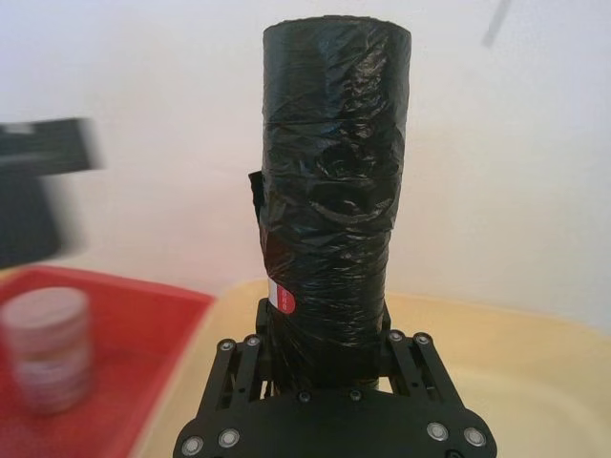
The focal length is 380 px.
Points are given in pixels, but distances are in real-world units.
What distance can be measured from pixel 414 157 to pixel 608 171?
171mm

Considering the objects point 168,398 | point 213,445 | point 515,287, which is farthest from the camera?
point 515,287

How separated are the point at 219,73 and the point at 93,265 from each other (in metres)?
0.27

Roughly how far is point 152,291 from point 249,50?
224mm

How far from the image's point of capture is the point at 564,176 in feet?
1.11

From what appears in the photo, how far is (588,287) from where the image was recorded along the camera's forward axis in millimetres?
377

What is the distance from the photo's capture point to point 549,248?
0.36 metres

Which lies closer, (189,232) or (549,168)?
(549,168)

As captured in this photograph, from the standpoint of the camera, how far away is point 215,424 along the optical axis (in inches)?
4.24

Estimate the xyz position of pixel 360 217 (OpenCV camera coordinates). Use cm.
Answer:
(1.8, -0.4, 11.5)

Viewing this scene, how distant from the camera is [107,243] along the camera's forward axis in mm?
416

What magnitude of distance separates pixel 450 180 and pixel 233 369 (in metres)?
0.28

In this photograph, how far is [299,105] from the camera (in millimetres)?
107

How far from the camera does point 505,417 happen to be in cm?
33.0

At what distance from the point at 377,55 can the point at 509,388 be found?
371 millimetres

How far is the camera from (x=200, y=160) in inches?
14.02

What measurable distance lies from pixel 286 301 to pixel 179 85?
271 millimetres

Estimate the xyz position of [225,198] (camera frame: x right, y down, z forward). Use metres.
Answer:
(-0.076, -0.030, 0.372)

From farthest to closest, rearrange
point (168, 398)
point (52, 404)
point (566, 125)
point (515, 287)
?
point (515, 287) > point (566, 125) > point (52, 404) > point (168, 398)

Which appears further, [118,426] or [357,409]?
[118,426]

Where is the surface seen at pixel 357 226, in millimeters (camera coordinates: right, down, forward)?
(17, -1, 116)

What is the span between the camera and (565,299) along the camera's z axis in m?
0.38
